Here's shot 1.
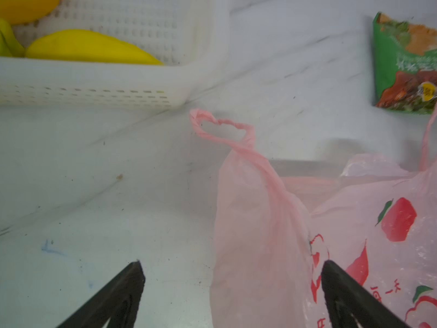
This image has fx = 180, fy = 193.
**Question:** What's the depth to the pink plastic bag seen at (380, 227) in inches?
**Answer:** ~9 inches.

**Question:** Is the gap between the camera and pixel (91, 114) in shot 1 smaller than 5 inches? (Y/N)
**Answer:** N.

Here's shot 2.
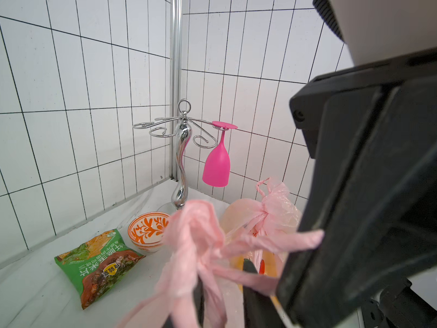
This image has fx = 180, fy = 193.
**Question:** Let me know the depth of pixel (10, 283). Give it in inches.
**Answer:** ~14 inches.

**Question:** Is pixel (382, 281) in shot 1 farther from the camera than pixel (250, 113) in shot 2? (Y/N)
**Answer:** N.

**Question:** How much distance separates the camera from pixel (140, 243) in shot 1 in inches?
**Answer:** ~7 inches.

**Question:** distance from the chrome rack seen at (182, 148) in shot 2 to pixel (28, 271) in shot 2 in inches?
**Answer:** ~16 inches.

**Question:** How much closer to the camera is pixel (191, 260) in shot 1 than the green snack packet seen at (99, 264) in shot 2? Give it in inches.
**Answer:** 8 inches.

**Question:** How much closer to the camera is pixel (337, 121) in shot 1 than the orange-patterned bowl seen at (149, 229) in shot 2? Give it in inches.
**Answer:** 10 inches.

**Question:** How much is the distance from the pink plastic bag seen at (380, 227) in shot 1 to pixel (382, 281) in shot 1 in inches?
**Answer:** ~2 inches.

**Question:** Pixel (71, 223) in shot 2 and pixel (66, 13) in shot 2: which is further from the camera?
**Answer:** Pixel (71, 223) in shot 2.

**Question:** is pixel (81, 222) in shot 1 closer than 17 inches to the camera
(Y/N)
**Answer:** Y.

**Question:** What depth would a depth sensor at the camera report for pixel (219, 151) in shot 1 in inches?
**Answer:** ~8 inches.

